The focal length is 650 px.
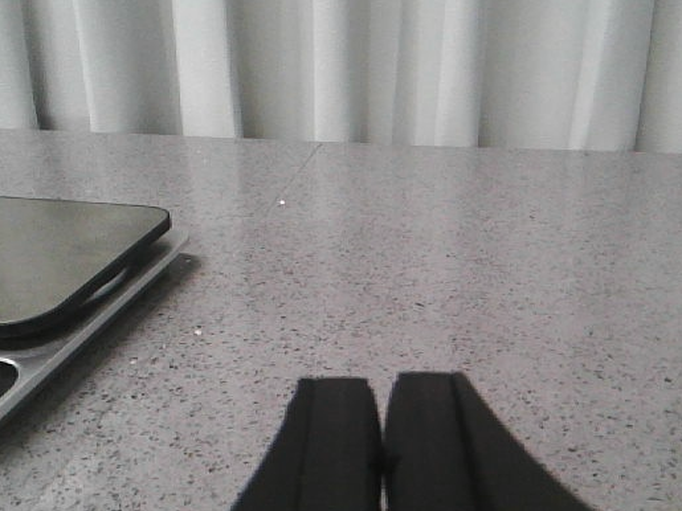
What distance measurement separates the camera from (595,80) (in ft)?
2.092

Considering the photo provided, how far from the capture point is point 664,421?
26.8cm

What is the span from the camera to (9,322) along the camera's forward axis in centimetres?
28.0

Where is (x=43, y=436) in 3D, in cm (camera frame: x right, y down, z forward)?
(-12.0, 7.3, 27.1)

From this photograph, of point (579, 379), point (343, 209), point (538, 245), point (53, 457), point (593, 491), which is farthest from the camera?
point (343, 209)

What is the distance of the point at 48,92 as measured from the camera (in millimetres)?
776

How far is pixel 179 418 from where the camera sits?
278 millimetres

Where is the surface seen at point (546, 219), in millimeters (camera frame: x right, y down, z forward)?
(154, -27, 483)

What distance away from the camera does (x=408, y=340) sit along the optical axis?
0.329m

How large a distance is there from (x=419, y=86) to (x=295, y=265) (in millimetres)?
364

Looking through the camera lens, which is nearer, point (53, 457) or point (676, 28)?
point (53, 457)

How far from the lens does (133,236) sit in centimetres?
35.8

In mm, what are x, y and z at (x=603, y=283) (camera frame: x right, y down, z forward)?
(156, 17, 384)

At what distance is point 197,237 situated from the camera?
1.503 ft

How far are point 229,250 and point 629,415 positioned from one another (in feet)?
0.867

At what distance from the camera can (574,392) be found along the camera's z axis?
0.945 feet

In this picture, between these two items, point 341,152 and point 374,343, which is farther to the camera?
point 341,152

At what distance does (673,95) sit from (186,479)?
611 millimetres

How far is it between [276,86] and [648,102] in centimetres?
40.0

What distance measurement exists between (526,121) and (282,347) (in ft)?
1.520

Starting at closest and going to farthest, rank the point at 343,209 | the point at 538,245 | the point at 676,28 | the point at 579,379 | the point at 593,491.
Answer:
the point at 593,491 → the point at 579,379 → the point at 538,245 → the point at 343,209 → the point at 676,28

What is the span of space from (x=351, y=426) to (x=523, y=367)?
23.2 cm

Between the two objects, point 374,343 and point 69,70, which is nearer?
point 374,343
